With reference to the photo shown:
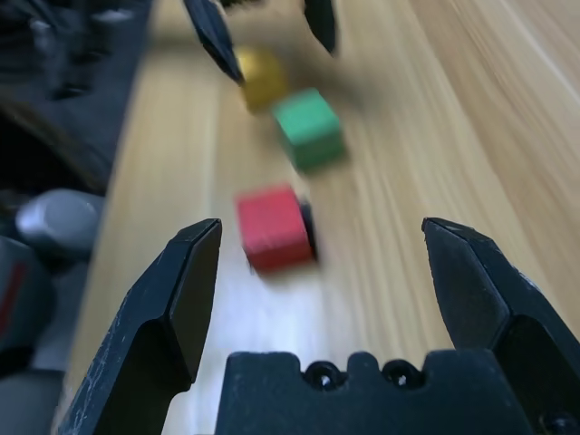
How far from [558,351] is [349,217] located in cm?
18.6

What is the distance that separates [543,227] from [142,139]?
32.0 cm

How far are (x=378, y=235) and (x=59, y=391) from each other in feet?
1.18

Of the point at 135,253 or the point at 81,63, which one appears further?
the point at 81,63

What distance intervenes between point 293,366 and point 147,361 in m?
0.04

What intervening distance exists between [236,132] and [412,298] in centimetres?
19.9

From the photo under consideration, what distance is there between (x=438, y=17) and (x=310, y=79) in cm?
15.1

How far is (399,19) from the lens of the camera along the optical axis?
1.210 feet

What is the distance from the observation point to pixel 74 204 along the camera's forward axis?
461mm

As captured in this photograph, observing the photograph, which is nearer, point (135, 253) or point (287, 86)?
point (135, 253)

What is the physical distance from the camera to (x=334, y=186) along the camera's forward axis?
0.27 meters

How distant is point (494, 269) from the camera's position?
87 mm

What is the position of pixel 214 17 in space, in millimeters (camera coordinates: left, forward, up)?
(48, 237, 134)

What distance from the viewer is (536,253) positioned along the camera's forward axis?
214mm

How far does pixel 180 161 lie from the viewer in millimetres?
304

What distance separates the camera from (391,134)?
28.7 cm

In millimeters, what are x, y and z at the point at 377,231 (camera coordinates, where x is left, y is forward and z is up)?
(-62, 242, -10)

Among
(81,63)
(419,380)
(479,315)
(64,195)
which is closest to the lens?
(419,380)

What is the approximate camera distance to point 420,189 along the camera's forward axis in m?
0.25

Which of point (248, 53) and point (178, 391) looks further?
point (248, 53)

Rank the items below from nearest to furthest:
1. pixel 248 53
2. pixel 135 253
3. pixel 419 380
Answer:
pixel 419 380, pixel 135 253, pixel 248 53

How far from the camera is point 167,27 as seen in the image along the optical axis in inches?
16.77

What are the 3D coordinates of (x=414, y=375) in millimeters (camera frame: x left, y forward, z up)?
(-22, 60, -27)
